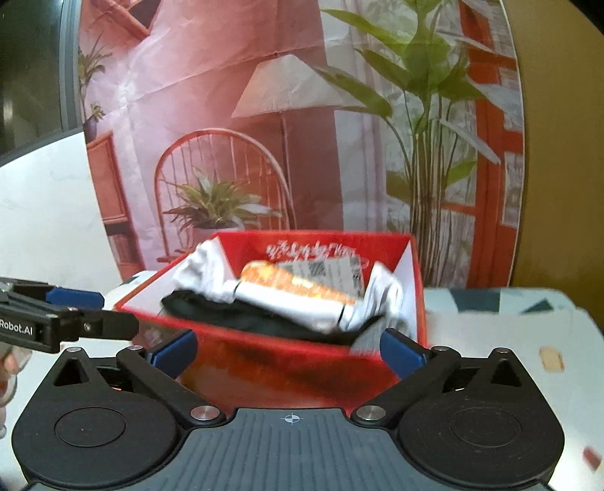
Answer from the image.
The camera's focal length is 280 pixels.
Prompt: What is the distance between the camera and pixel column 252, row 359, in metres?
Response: I'd say 0.211 m.

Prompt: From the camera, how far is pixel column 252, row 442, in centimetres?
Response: Roughly 4.8 cm.

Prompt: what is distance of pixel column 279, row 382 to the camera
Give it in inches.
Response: About 8.4 in from the camera.

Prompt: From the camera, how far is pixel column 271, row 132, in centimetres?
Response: That's 55.2 cm.

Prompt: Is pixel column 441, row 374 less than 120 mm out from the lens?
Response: Yep

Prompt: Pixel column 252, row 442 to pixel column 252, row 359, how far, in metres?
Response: About 0.170 m.

